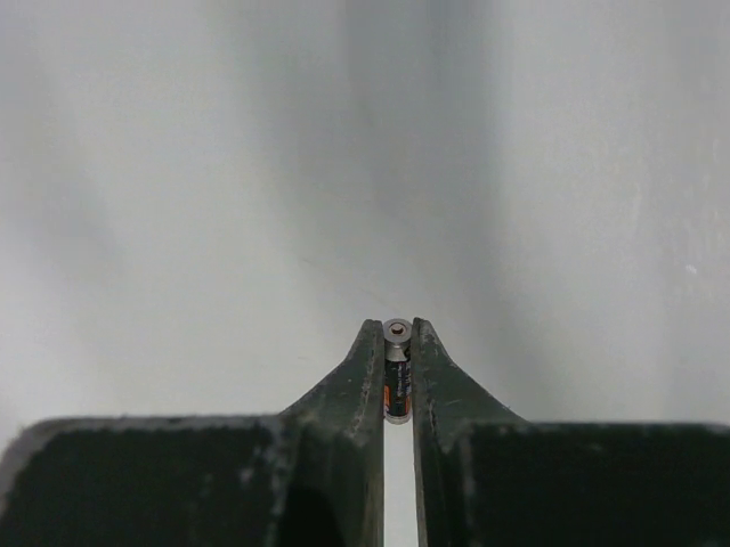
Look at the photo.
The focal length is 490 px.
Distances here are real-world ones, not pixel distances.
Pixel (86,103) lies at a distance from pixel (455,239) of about 22.8 centimeters.
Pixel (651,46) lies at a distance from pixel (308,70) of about 14.9 centimeters.
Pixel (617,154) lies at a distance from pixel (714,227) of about 5.1 centimeters.
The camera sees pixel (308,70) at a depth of 23.8 centimeters.
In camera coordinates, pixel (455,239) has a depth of 23.9 centimeters.
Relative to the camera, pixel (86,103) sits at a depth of 29.5 centimeters.
